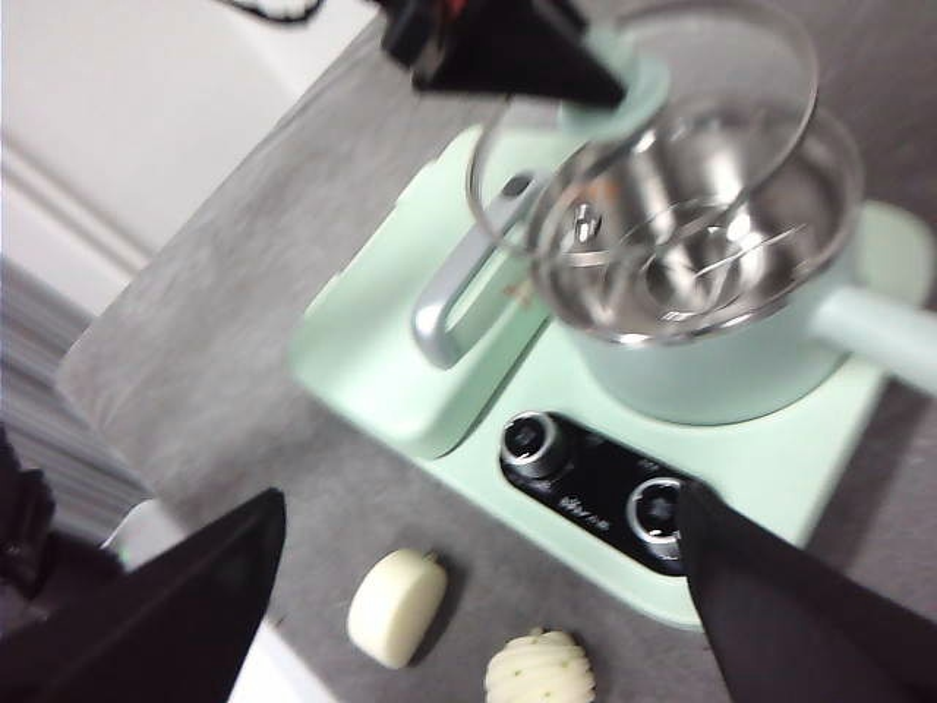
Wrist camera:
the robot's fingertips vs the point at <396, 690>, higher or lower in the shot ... higher
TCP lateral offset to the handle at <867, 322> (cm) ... right 15.7
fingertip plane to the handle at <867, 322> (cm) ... 15.2
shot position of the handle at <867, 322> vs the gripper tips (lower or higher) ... higher
